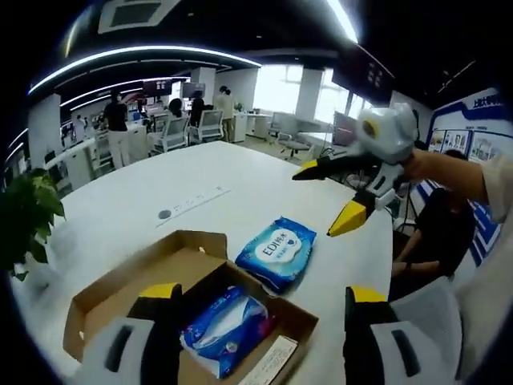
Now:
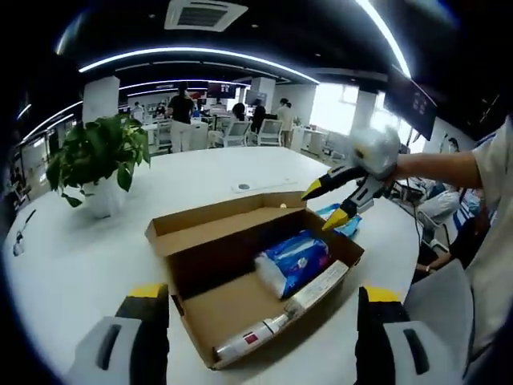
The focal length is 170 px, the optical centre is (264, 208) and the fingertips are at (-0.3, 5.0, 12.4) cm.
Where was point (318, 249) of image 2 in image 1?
[252, 322]
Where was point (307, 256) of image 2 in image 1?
[236, 338]
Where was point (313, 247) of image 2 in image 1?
[243, 322]
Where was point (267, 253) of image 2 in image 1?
[186, 338]
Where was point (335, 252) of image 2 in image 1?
[278, 312]
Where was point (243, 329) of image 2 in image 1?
out of view
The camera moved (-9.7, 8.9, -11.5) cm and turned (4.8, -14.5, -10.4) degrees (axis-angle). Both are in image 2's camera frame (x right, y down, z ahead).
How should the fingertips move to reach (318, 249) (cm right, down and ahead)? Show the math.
In image 1: (252, 322)
Lens distortion: too large to triangulate
Estimated depth: about 29.1 cm
Right of the camera: about 9.9 cm
Down from the camera: about 7.5 cm
From the fingertips = (right, down, depth) - fingertips = (9.9, 7.5, 29.1) - (-0.3, 5.0, 12.4) = (10.2, 2.5, 16.7) cm
Between the fingers? no
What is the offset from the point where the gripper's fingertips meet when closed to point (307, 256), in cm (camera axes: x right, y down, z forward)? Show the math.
In image 1: (236, 338)
Lens distortion: too large to triangulate
Estimated depth: about 27.5 cm
Right of the camera: about 7.4 cm
Down from the camera: about 8.2 cm
From the fingertips = (right, down, depth) - fingertips = (7.4, 8.2, 27.5) - (-0.3, 5.0, 12.4) = (7.7, 3.2, 15.1) cm
Between the fingers? no
